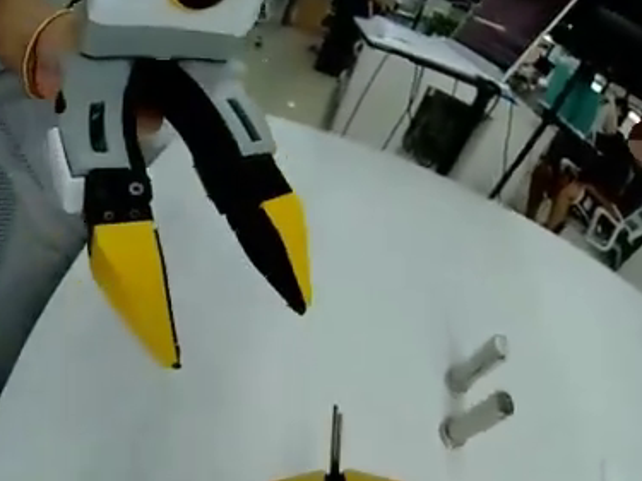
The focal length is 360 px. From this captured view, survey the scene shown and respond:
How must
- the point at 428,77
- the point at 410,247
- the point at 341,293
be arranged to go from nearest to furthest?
the point at 341,293 → the point at 410,247 → the point at 428,77

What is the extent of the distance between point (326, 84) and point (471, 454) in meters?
3.29

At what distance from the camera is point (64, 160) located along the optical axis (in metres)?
0.10

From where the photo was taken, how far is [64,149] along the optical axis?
0.310 feet

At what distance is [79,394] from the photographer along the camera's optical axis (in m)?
0.18

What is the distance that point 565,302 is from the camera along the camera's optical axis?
0.45m

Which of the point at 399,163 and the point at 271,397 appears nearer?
the point at 271,397

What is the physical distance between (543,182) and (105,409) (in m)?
2.28

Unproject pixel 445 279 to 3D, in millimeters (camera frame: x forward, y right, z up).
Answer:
(378, 136, -39)

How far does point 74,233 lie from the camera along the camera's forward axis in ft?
0.97

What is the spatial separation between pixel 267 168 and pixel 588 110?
1791 millimetres

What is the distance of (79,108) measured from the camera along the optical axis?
0.10 meters

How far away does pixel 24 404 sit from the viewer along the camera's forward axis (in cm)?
16.0

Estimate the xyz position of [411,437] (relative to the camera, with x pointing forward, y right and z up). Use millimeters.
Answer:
(233, 69, -142)

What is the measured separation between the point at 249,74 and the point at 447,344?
9.947 feet

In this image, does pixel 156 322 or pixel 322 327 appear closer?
pixel 156 322

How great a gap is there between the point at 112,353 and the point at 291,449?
140 millimetres

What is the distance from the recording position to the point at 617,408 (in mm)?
328

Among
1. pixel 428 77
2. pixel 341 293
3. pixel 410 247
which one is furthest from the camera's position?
pixel 428 77

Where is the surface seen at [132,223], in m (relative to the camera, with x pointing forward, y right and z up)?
(0.101, -0.057, 0.007)

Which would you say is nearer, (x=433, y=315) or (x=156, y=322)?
(x=156, y=322)

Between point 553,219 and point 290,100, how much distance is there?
77.18 inches

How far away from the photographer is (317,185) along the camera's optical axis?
1.410 ft
